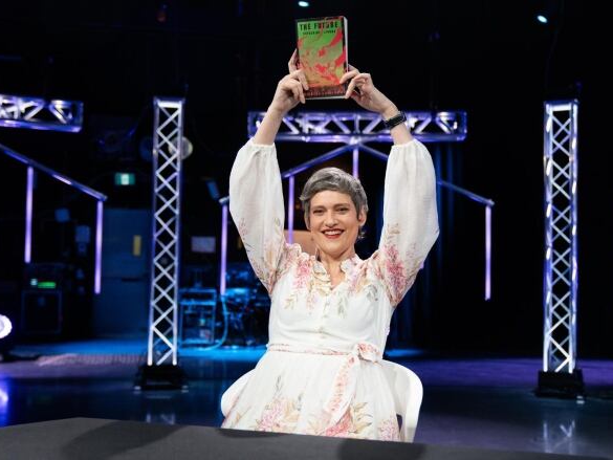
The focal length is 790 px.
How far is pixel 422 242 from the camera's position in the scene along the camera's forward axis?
1772mm

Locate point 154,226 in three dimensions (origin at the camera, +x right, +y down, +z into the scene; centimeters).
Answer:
(-120, -2, 628)

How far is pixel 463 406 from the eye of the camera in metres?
5.75

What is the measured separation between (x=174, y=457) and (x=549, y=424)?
172 inches

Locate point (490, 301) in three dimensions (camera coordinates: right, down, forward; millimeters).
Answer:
(2502, 967, 10652)

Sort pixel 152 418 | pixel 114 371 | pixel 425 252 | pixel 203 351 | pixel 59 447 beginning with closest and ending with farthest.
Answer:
pixel 59 447 < pixel 425 252 < pixel 152 418 < pixel 114 371 < pixel 203 351

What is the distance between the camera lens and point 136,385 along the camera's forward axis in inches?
250

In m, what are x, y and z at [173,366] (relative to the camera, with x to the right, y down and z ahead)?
(-1.07, 1.10, 6.40)

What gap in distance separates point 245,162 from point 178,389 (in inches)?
191

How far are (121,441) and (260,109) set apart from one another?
6.85 m

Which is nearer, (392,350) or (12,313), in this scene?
(12,313)

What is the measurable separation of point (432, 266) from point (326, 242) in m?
9.03

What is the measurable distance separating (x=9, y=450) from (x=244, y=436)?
0.35 metres

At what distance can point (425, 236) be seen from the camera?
69.8 inches

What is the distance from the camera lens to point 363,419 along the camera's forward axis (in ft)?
5.36

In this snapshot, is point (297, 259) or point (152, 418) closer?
point (297, 259)

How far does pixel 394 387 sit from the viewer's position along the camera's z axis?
5.82ft

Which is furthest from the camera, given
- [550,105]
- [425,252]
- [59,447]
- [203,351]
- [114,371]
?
[203,351]

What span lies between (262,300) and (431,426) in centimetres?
565

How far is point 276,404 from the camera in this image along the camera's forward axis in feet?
5.50

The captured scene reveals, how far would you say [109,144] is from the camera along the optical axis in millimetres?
11555

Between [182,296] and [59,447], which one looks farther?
[182,296]

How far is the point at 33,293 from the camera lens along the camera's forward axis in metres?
11.0
